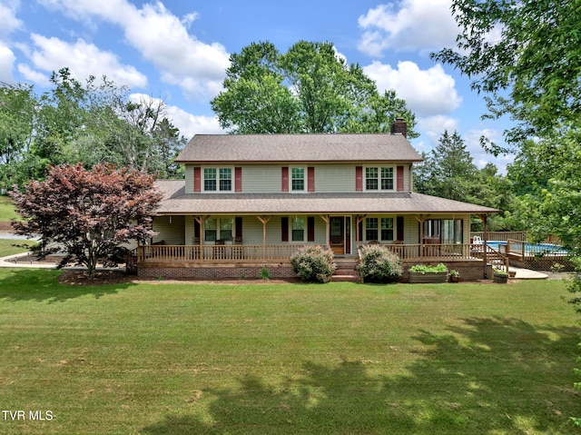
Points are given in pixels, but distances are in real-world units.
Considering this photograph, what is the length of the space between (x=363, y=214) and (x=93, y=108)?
34960 millimetres

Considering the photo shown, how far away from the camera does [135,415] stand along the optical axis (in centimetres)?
516

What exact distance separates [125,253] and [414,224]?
1463cm

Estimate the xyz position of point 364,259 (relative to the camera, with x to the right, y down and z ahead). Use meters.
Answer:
(3.27, 1.84, 14.10)

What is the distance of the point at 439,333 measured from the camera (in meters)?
8.54

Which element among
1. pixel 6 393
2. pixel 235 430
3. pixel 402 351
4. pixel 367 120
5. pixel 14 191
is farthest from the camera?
pixel 367 120

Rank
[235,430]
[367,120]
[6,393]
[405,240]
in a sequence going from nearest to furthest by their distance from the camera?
[235,430], [6,393], [405,240], [367,120]

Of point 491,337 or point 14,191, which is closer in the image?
point 491,337

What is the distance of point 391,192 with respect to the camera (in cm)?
1820

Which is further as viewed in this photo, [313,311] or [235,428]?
[313,311]

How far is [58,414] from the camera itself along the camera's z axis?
5219mm

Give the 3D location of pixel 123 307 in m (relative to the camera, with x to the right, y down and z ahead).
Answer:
(-5.55, 2.99, 10.64)

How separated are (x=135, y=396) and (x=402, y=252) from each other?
12.8 meters

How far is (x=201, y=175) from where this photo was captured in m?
18.3

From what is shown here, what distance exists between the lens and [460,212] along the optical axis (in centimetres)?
1532

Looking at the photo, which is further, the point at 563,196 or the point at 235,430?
the point at 563,196

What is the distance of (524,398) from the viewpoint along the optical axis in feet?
18.4

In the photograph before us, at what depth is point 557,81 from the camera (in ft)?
15.7

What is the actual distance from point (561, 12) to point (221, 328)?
9687mm

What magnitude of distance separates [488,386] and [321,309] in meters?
5.26

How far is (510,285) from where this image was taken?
45.3 feet

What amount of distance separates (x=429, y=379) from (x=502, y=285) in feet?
32.5

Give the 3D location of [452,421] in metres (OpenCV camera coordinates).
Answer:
(2.54, 3.20, 5.00)
